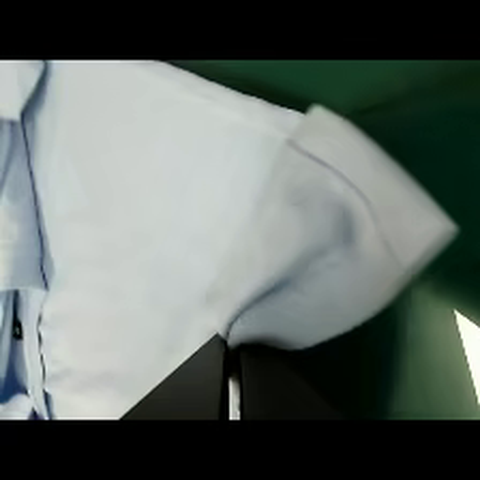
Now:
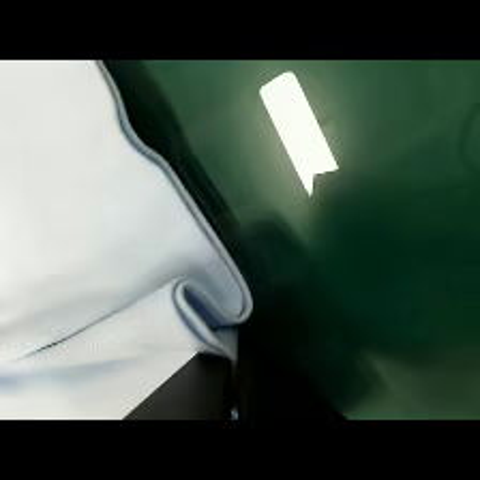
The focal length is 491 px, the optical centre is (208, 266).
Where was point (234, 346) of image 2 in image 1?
on the gripper
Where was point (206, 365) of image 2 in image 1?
on the gripper
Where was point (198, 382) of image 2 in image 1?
on the gripper
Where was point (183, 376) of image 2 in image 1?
on the gripper
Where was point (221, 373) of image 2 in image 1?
on the gripper
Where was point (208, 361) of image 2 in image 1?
on the gripper
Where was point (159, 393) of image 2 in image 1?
on the gripper
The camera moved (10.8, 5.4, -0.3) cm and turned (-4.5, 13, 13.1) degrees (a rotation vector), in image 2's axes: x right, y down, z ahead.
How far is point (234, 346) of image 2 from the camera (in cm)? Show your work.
In image 1: it moves with the camera, so can't triangulate
Depth ≈ 14.9 cm
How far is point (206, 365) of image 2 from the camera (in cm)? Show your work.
In image 1: it moves with the camera, so can't triangulate
Depth ≈ 13.3 cm
